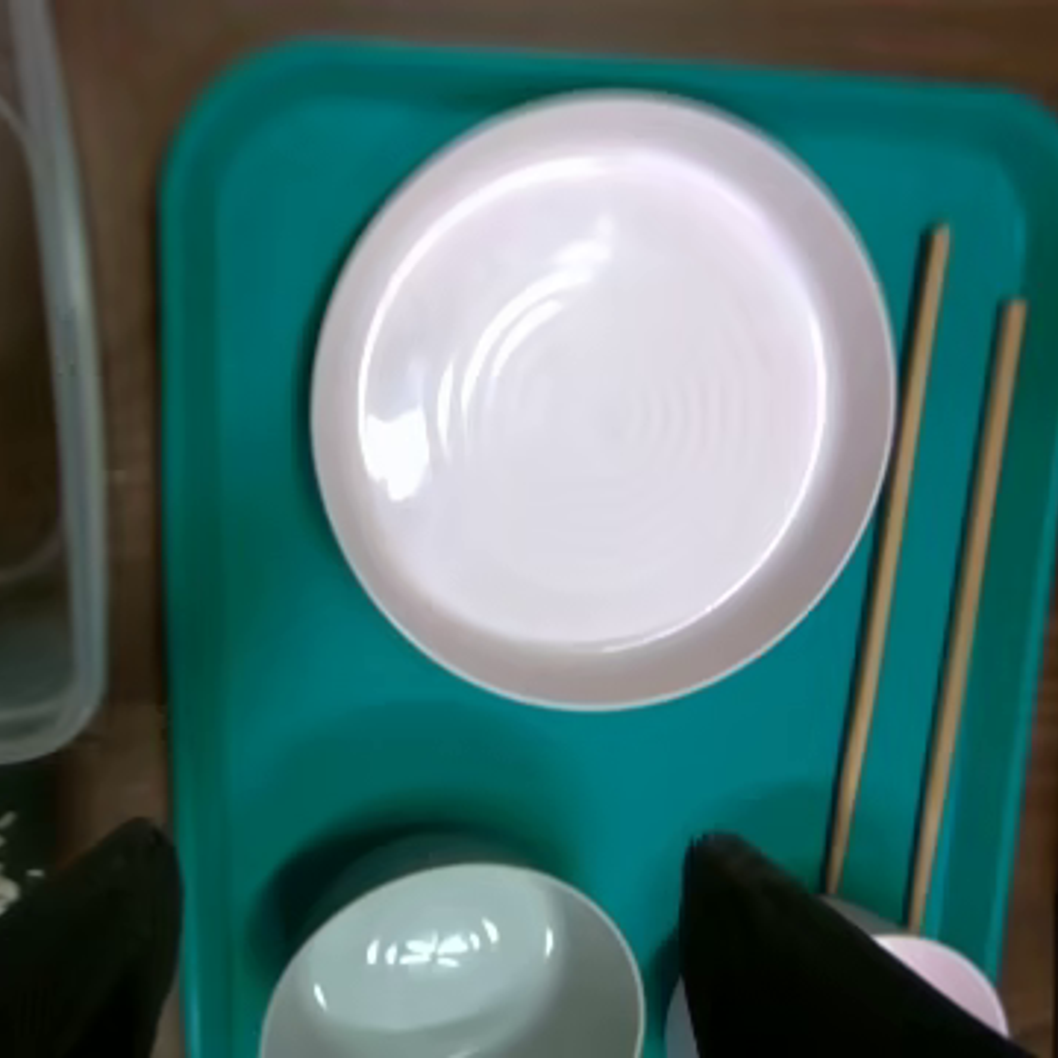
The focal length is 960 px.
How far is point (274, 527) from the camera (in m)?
0.302
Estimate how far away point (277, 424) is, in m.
0.296
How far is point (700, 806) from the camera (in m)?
0.346
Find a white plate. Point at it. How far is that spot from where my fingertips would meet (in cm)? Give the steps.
Where the fingertips would meet: pixel (427, 870), depth: about 9.5 cm
White plate: pixel (603, 362), depth: about 30.8 cm
Ahead = object depth - fingertip depth = 30.8 - 9.5 = 21.3 cm
Right of the fingertips: about 5.5 cm
Down from the fingertips: about -8.8 cm
Total distance = sqrt(ahead^2 + right^2 + down^2) = sqrt(21.3^2 + 5.5^2 + (-8.8)^2) = 23.7 cm
